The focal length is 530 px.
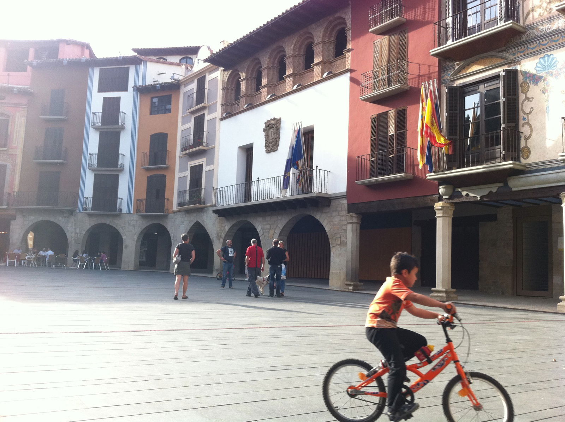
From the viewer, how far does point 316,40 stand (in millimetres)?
21750

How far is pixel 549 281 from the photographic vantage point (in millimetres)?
16516

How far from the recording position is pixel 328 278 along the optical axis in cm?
2556

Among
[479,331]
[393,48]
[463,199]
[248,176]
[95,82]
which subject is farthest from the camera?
[95,82]

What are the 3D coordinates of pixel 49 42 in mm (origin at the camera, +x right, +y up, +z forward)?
(-16572, 12024, 37375)

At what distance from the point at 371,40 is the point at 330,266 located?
9.00 metres

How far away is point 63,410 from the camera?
3652 millimetres

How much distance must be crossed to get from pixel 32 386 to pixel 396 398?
2.85m

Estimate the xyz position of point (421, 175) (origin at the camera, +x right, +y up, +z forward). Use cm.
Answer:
(441, 112, 1672)

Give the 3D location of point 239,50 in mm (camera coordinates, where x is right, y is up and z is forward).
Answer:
(-2087, 7824, 25547)

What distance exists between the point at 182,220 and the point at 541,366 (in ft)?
84.6

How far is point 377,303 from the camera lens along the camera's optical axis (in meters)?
3.78

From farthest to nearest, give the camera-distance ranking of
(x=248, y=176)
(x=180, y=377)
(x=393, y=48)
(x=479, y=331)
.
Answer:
(x=248, y=176), (x=393, y=48), (x=479, y=331), (x=180, y=377)

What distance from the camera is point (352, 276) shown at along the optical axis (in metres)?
18.9

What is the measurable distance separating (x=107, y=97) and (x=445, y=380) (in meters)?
34.1

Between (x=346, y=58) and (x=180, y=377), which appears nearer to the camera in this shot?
(x=180, y=377)

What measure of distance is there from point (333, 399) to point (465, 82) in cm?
1378

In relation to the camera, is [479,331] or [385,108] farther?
[385,108]

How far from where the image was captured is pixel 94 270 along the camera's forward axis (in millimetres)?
29812

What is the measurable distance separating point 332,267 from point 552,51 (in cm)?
1020

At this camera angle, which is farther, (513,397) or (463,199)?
(463,199)

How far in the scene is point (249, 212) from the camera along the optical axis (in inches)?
966

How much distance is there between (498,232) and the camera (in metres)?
18.1
